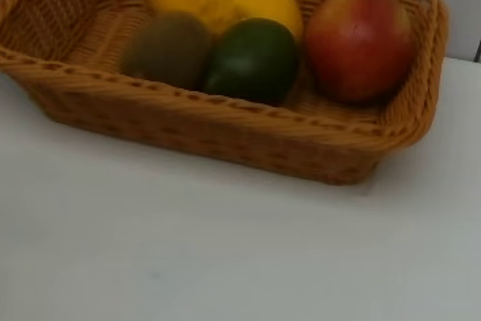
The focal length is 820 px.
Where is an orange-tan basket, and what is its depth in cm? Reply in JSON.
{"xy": [59, 30], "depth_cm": 61.0}
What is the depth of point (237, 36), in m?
0.555
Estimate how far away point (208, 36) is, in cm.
57.2
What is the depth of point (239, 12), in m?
0.599
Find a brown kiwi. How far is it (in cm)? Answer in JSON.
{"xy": [167, 51], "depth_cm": 54.6}
